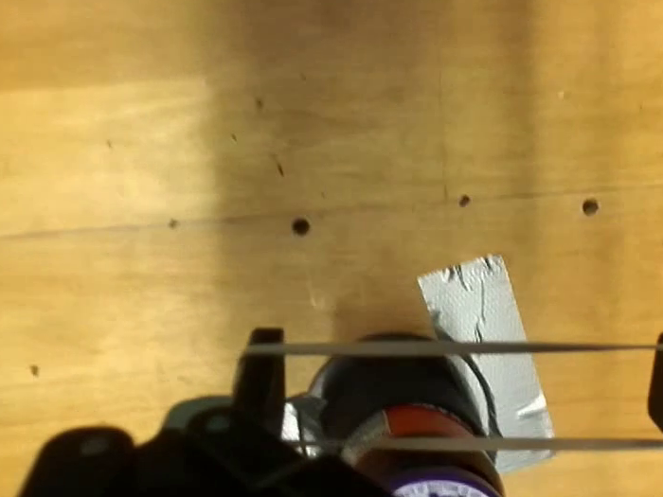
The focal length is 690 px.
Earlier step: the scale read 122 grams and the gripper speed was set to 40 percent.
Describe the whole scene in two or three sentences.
The camera looks down at a light wooden surface with several small dark holes and a seam running across it. Near the bottom, a dark round object with reddish and purple parts sits beside a piece of silver tape. Black gripper parts and two thin bands stretch across the lower part of the view.
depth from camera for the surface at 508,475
40.2 cm
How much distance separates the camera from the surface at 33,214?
37.8 cm
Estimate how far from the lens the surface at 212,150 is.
37.4 cm
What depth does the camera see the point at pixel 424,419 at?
31.2 cm
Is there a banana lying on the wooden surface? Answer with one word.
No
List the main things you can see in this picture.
Wooden surface, silver tape, dark round object, gripper parts, thin bands
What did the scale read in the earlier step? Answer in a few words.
122 grams
